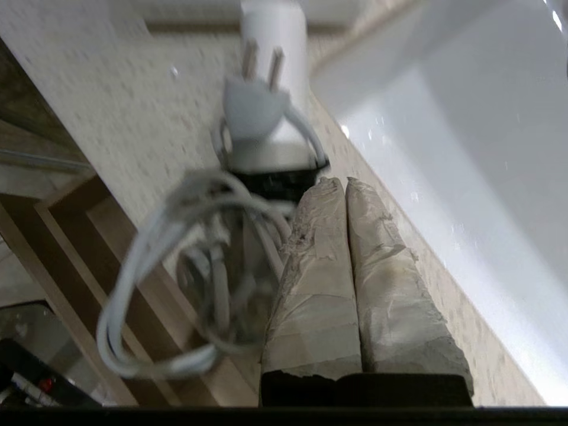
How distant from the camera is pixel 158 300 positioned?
31.09 inches

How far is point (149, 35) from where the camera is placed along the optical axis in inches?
9.19

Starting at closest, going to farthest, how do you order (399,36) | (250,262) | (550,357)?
(250,262) < (399,36) < (550,357)

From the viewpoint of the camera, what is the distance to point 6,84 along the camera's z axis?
105.3 centimetres

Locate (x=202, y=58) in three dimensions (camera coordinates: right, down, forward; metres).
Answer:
(-0.049, -0.093, 0.231)

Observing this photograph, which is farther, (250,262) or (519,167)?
(519,167)

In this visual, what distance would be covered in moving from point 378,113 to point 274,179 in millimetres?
212

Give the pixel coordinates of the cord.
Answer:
(167, 248)

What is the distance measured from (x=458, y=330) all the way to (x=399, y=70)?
0.240 metres

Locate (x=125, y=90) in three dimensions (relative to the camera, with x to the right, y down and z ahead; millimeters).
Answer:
(-93, -72, 230)

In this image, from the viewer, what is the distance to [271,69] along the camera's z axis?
0.178 m

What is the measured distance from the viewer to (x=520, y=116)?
363 mm

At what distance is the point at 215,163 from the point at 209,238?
0.186 feet

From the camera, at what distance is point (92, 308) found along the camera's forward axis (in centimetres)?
62.9

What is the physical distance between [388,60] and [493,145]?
14.5cm

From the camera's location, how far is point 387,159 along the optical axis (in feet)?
1.148

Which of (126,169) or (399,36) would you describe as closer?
(126,169)

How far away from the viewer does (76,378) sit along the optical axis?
0.770m

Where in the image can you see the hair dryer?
[273,135]
